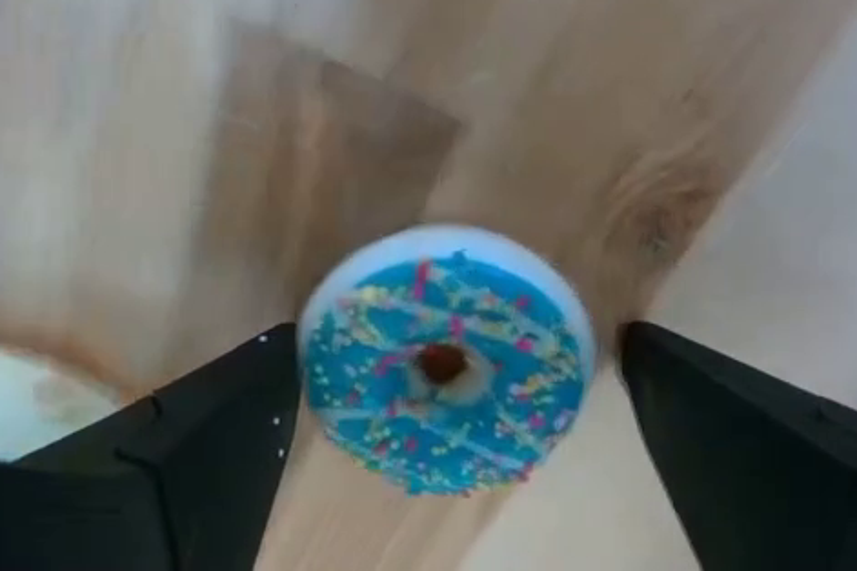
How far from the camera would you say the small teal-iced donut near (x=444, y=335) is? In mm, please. 87mm.
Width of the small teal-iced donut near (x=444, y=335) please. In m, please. 0.044m.
